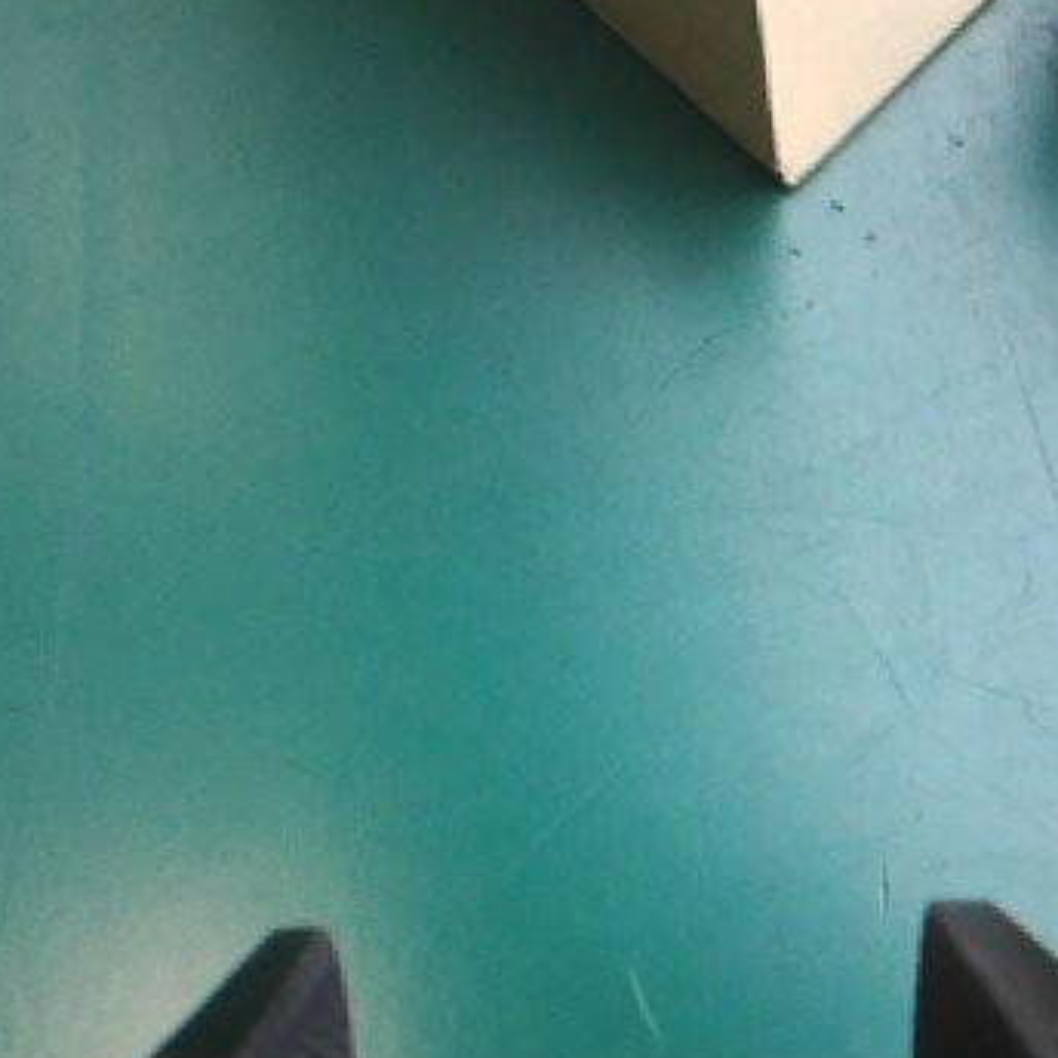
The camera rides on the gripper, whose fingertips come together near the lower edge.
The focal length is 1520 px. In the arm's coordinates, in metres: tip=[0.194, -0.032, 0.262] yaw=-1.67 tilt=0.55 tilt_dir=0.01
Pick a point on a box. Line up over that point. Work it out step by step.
Box: pixel (795, 41)
Going straight down, the gripper lands at: (690, 957)
Offset right in the image ≈ 0.028 m
Offset up in the image ≈ 0.176 m
Image right, in the arm's axes = (cos(yaw), sin(yaw)) = (cos(-1.67), sin(-1.67)) = (-0.099, -0.995)
Image up, in the arm's axes = (-sin(yaw), cos(yaw)) = (0.995, -0.099)
Move = offset right × image right + offset up × image up = 0.028 × (-0.099, -0.995) + 0.176 × (0.995, -0.099) = (0.172, -0.045) m
New position = tip + move = (0.194, -0.032) + (0.172, -0.045) = (0.366, -0.077) m
Distance to move = √(0.172² + (-0.045)²) = 0.178 m
Lined up already (within 0.02 m)? 0.178 ≥ 0.02, so no
